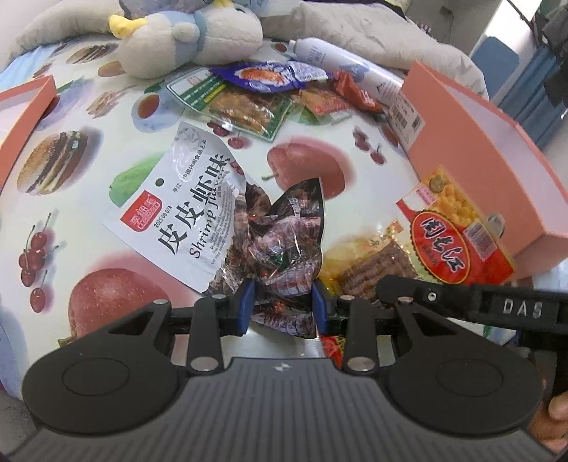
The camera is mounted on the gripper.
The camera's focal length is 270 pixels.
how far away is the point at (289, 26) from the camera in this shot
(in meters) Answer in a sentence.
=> Relative to the camera, the point at (289, 26) sits at a depth of 0.446 meters.
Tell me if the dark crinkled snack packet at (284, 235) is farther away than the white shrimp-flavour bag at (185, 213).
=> no
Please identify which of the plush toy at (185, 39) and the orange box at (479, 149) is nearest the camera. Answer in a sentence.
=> Out of the plush toy at (185, 39) and the orange box at (479, 149), closest to the camera is the orange box.
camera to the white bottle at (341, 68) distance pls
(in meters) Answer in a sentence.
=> The distance between the lens and the white bottle at (341, 68) is 0.385 meters.
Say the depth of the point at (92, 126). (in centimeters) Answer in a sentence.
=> Measured from the camera, the point at (92, 126) is 23.6 centimeters away.
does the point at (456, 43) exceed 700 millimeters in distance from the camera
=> yes
